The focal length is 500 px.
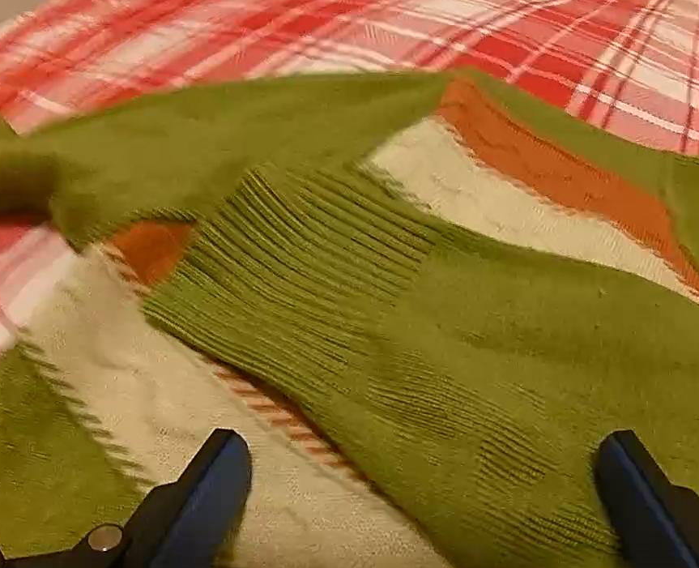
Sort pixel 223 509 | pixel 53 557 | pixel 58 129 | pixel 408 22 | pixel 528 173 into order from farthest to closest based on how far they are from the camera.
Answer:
pixel 408 22, pixel 58 129, pixel 528 173, pixel 223 509, pixel 53 557

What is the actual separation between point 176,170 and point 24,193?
0.074 meters

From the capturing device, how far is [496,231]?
16.1 centimetres

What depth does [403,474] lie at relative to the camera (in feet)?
0.346

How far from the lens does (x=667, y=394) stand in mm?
109

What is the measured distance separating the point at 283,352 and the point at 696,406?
0.111m

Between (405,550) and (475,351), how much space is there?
54 mm

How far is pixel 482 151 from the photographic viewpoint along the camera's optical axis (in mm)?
190

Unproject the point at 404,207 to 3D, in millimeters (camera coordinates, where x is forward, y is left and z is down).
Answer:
(161, -18, -25)

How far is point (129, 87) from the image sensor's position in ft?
0.878

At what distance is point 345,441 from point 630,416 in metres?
0.072

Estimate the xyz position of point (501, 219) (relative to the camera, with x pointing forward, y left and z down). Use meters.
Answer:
(0.166, -0.053, -0.023)

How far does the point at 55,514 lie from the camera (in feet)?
0.333

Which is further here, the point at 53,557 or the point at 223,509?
the point at 223,509

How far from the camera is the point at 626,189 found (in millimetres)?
181

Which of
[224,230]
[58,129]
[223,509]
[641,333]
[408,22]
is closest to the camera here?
[223,509]

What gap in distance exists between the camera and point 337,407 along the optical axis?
0.384 feet

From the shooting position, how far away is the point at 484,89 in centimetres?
21.3

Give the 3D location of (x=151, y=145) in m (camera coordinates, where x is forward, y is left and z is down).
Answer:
(0.201, 0.089, -0.060)

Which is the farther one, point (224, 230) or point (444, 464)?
point (224, 230)

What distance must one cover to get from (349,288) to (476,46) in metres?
0.217

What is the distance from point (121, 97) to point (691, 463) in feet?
1.037

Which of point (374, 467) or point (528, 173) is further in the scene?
point (528, 173)
